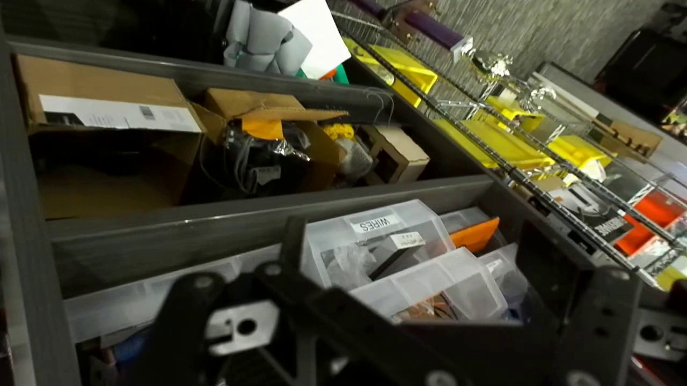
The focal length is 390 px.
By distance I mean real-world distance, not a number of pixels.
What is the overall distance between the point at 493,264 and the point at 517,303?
7.9 cm

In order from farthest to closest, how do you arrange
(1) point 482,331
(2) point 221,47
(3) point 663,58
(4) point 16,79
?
(3) point 663,58, (2) point 221,47, (4) point 16,79, (1) point 482,331

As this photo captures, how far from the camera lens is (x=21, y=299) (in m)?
0.31

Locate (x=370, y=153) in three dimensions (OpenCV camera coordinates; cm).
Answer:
(7.1, -11.1, 108.5)

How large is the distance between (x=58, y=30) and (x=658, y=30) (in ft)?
14.66

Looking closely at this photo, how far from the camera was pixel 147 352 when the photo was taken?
0.08 meters

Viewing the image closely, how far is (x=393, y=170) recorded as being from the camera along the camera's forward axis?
3.436ft

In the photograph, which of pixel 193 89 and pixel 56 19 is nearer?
pixel 193 89

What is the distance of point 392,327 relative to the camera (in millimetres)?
86

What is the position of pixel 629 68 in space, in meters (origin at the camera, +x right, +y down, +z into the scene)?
(2.652, -1.160, 3.666)

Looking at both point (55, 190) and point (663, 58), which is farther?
point (663, 58)

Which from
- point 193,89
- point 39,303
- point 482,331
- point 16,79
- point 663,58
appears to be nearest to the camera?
point 482,331

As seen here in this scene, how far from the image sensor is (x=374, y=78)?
120.5 cm

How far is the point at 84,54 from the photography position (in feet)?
2.11

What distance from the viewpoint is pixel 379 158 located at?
3.532ft

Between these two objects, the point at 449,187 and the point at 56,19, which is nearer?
the point at 449,187

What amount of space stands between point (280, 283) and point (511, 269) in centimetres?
70.5

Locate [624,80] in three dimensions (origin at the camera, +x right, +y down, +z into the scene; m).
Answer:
(2.624, -1.062, 3.689)

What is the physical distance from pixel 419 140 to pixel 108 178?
771mm

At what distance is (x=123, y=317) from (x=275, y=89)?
609mm

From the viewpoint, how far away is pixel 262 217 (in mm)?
526

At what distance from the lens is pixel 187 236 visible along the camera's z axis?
1.522ft

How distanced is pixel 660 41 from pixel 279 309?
4648 mm
